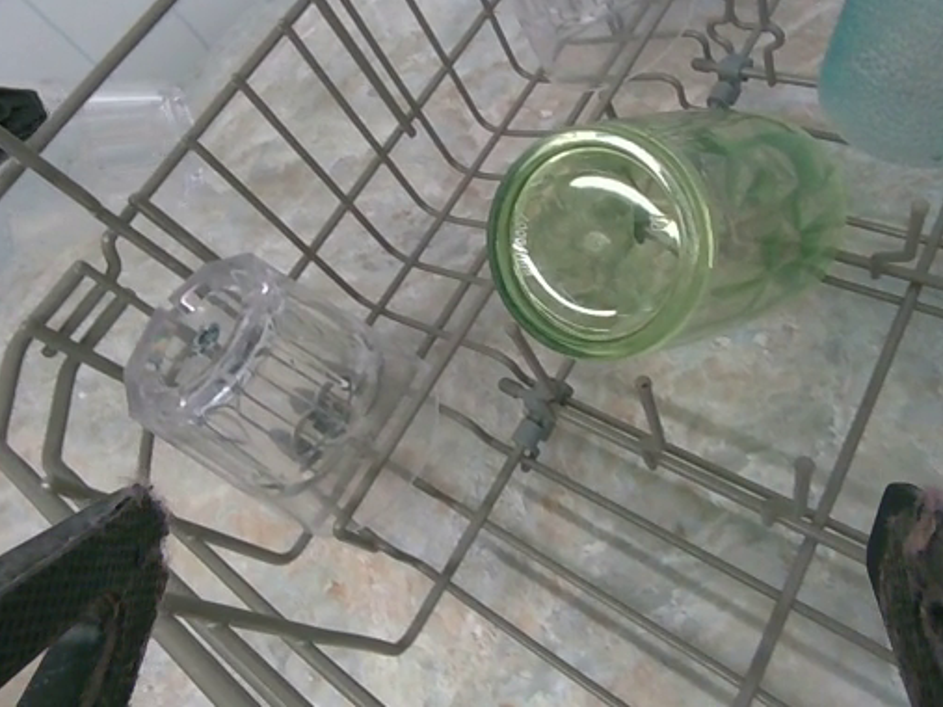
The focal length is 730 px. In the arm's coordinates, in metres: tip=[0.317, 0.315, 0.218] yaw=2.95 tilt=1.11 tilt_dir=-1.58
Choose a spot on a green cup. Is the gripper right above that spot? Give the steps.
Green cup: at (670, 250)
Where the gripper would land: (715, 678)
Offset right in the image ≈ 0.019 m, after correcting for the viewing angle (in raw pixels, the point is left of the landing spot)
Offset up in the image ≈ 0.078 m
Image right, in the arm's axes = (cos(yaw), sin(yaw)) = (cos(2.95), sin(2.95)) = (-0.982, 0.190)
Image up, in the arm's axes = (-sin(yaw), cos(yaw)) = (-0.190, -0.982)
Move = offset right · image right + offset up · image up = 0.019 · (-0.982, 0.190) + 0.078 · (-0.190, -0.982) = (-0.033, -0.073) m
Goal = tip + move = (0.317, 0.315) + (-0.033, -0.073) = (0.284, 0.242) m
Length of the move = √((-0.033)² + (-0.073)²) = 0.080 m
Lined up (within 0.02 m)? 0.080 ≥ 0.02, so no
